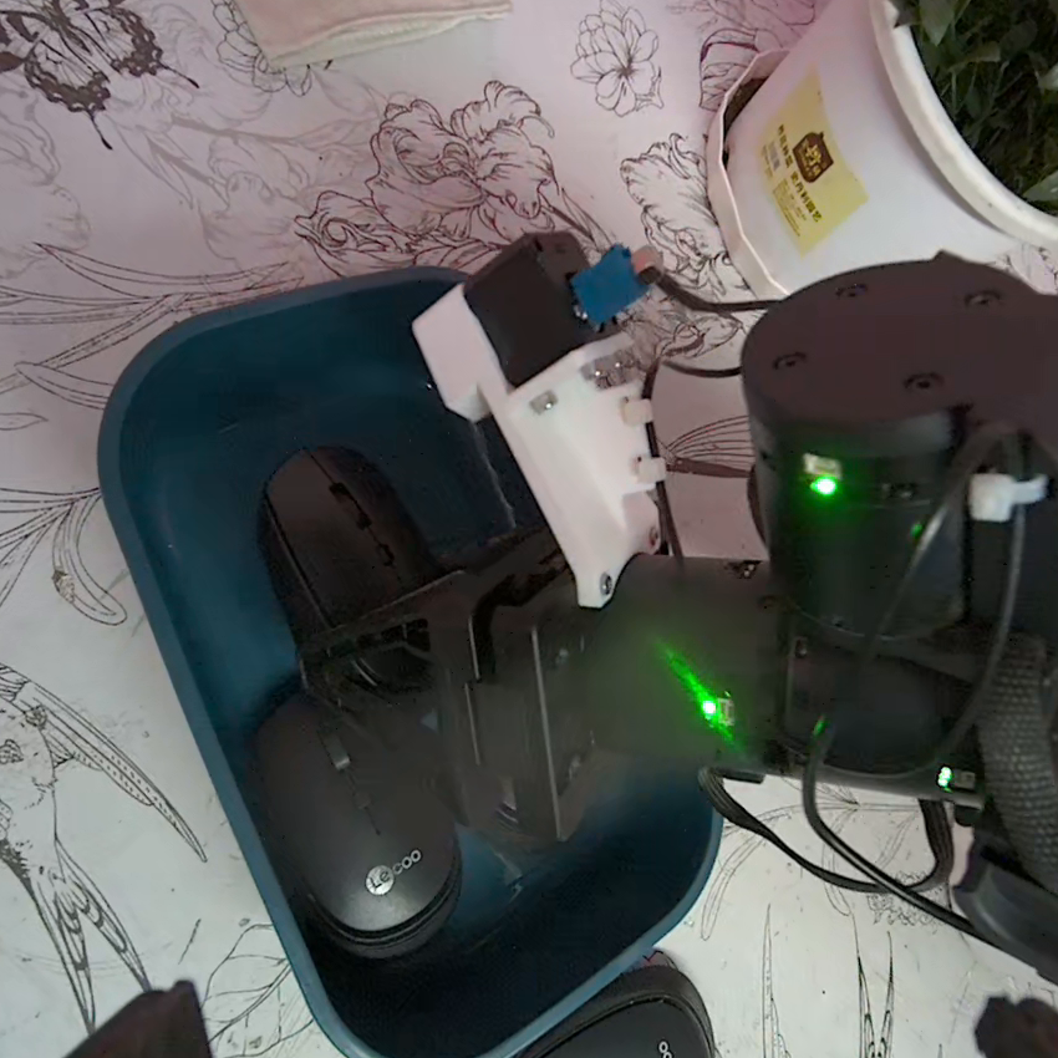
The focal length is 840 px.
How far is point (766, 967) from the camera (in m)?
0.396
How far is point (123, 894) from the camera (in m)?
0.286
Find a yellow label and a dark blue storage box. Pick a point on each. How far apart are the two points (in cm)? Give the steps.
Yellow label: pixel (814, 187), depth ≈ 40.1 cm
Dark blue storage box: pixel (266, 379), depth ≈ 32.3 cm
Gap across the image ≈ 25.2 cm
Depth gap = 40.1 − 32.3 = 7.8 cm
Straight-line distance = √(gap across the image² + depth gap²) = √(25.2² + 7.8²) = 26.4 cm
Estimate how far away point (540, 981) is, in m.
0.298
